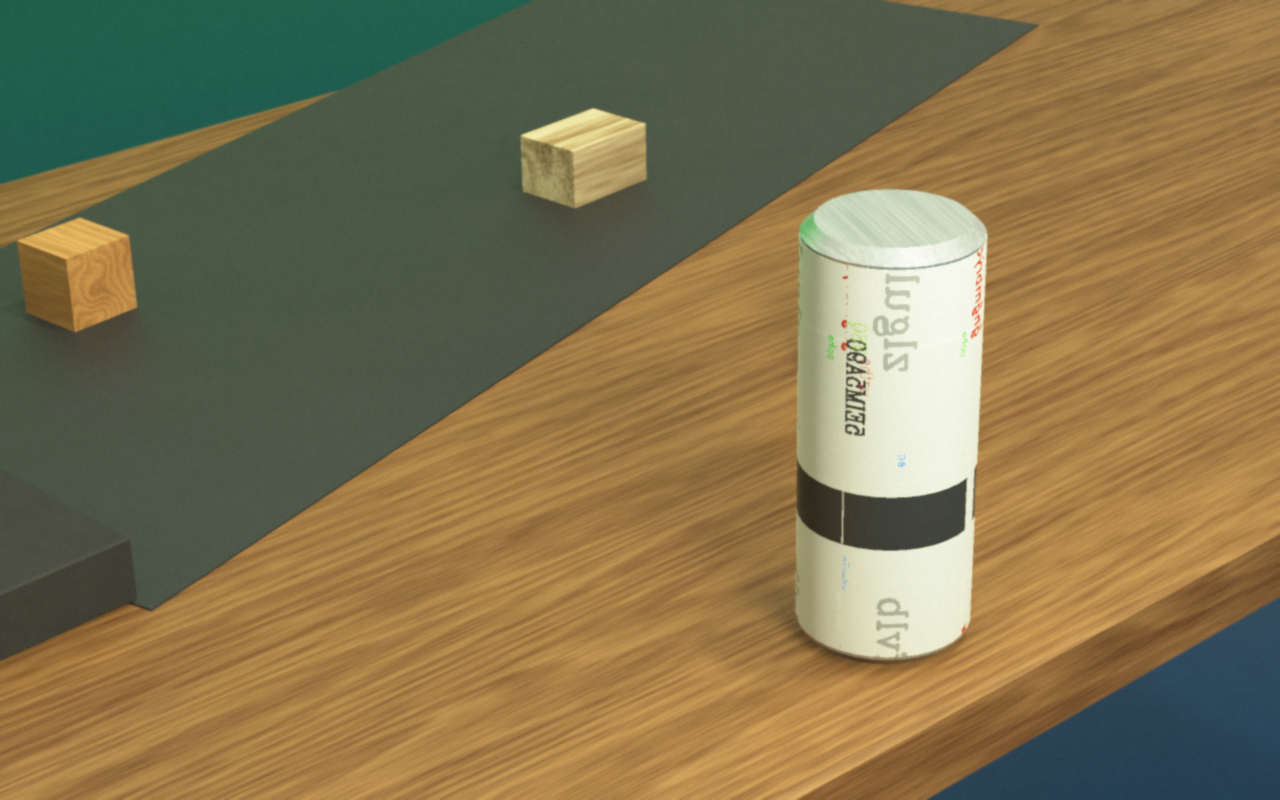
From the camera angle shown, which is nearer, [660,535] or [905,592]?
[905,592]

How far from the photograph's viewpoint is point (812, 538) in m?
0.746

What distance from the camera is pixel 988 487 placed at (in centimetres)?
85.5

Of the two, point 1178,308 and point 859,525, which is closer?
point 859,525

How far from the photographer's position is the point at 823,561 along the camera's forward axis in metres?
0.745

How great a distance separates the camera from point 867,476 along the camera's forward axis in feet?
2.376

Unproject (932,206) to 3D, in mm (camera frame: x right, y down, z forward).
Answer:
(84, -55, 724)

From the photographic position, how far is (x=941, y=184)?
43.83 inches

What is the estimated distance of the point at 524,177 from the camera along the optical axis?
3.638 ft

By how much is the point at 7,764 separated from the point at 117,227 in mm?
410

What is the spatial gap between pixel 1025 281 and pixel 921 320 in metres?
0.322

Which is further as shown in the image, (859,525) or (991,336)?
(991,336)

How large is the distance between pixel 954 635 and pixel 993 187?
1.291 feet

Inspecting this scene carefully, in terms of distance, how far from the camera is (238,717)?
0.735 metres

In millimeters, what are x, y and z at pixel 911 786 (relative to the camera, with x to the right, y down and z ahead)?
(79, 112, 732)

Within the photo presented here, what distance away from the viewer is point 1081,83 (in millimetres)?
1233

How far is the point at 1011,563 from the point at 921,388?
118 mm

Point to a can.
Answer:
(888, 422)
